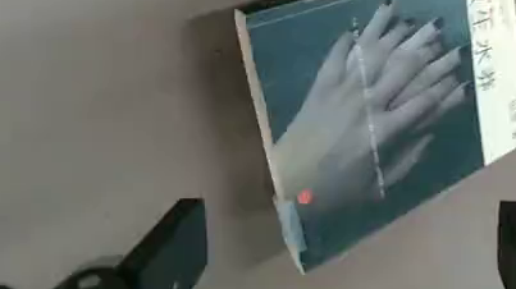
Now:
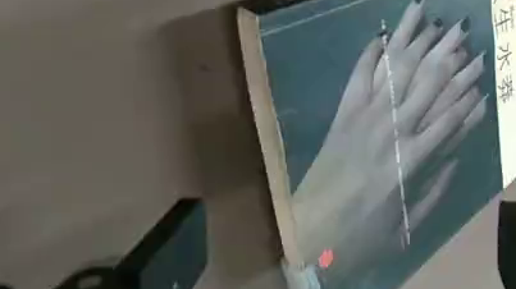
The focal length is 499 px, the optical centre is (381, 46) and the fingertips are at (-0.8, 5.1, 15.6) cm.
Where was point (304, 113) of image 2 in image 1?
[285, 85]
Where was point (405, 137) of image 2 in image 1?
[377, 112]
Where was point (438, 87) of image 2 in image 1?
[411, 73]
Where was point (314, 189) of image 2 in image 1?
[294, 144]
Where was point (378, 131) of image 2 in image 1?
[351, 104]
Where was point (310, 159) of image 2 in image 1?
[289, 120]
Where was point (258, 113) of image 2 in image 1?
[252, 85]
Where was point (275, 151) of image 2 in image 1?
[263, 113]
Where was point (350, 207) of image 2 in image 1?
[326, 161]
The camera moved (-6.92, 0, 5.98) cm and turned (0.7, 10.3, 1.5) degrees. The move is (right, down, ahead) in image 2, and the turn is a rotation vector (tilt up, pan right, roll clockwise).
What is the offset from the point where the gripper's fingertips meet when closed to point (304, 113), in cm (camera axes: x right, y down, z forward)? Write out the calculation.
Match in image 1: (285, 85)
Lens distortion: small
Without the rotation = (285, 85) rotated by (-0.7, -10.3, -1.5) degrees = (189, 97)
Parallax in x = 189 - 304 = -115 px
Pixels from centre = 189 - 381 = -192 px
Depth = (focal length × move right - pixels from centre × move ahead) / parallax = (499 × (-6.92) - (-192) × 5.98) / (-115) = (-3453.08 - (-1148.16)) / (-115) = -2304.92 / (-115) = 20.0 cm
Right of the camera = (x - centre x) × depth / focal length = (304 - 381) × 20.0 / 499 = -3.1 cm
Down from the camera = (y - centre y) × depth / focal length = (113 - 46) × 20.0 / 499 = 2.7 cm
From the fingertips = (right, down, depth) - fingertips = (-3.1, 2.7, 20.0) - (-0.8, 5.1, 15.6) = (-2.3, -2.4, 4.4) cm
Would the fingertips close on that exact spot? no
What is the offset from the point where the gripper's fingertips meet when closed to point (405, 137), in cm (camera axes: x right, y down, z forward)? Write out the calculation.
Match in image 1: (377, 112)
Lens distortion: small
Without the rotation = (377, 112) rotated by (-0.7, -10.3, -1.5) degrees = (288, 121)
Parallax in x = 288 - 405 = -117 px
Pixels from centre = 288 - 381 = -93 px
Depth = (focal length × move right - pixels from centre × move ahead) / parallax = (499 × (-6.92) - (-93) × 5.98) / (-117) = (-3453.08 - (-556.14)) / (-117) = -2896.94 / (-117) = 24.8 cm
Right of the camera = (x - centre x) × depth / focal length = (405 - 381) × 24.8 / 499 = 1.2 cm
Down from the camera = (y - centre y) × depth / focal length = (137 - 46) × 24.8 / 499 = 4.5 cm
From the fingertips = (right, down, depth) - fingertips = (1.2, 4.5, 24.8) - (-0.8, 5.1, 15.6) = (2.0, -0.6, 9.2) cm
Would the fingertips close on that exact spot? no
